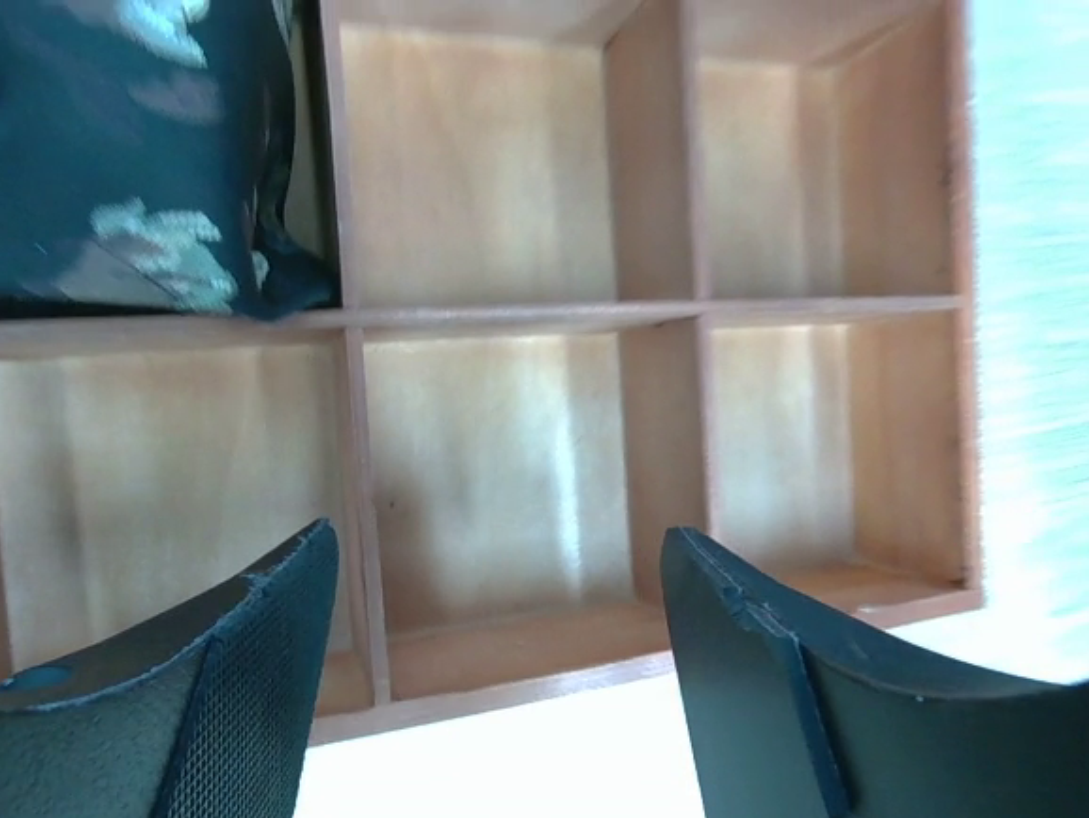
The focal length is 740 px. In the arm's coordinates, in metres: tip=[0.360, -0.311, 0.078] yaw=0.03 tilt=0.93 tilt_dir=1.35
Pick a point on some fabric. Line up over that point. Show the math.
Fabric: at (108, 140)
Where the gripper would land: (437, 525)
Error right in the image ≈ -0.068 m
Error up in the image ≈ 0.063 m
Image right, in the arm's axes = (cos(yaw), sin(yaw)) = (cos(0.03), sin(0.03)) = (1.000, 0.030)
Image up, in the arm's axes = (-sin(yaw), cos(yaw)) = (-0.030, 1.000)
Move = error right × image right + error up × image up = -0.068 × (1.000, 0.030) + 0.063 × (-0.030, 1.000) = (-0.070, 0.061) m
Goal = tip + move = (0.360, -0.311) + (-0.070, 0.061) = (0.290, -0.250) m
Distance to move = √((-0.070)² + 0.061²) = 0.093 m
Lined up to begin with (within 0.02 m)? 0.093 ≥ 0.02, so no
